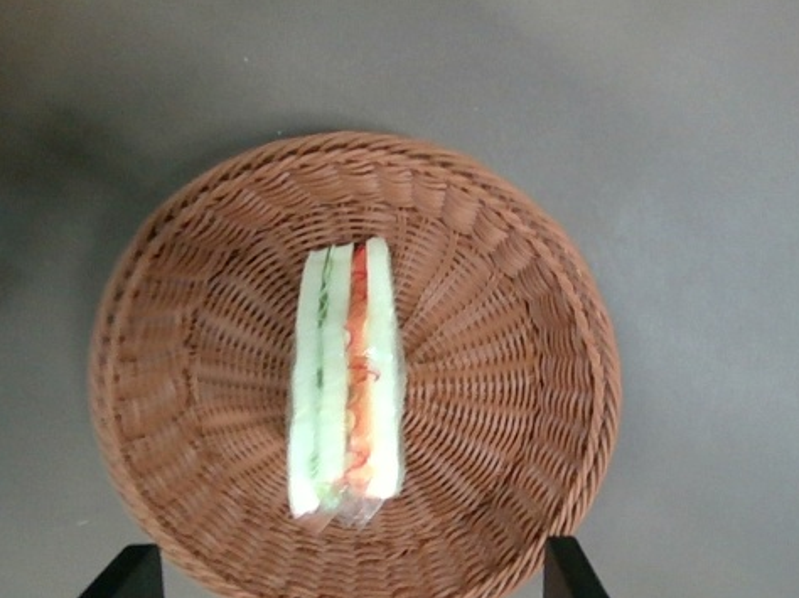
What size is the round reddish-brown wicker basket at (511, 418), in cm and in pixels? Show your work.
Physical size ≈ 29.0 cm
Edges: (133, 239), (574, 526)
Size in pixels = √((574 − 133)² + (526 − 239)²) = 526 px
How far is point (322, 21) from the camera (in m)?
0.37
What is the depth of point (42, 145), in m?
0.38
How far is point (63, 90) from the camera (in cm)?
37.3
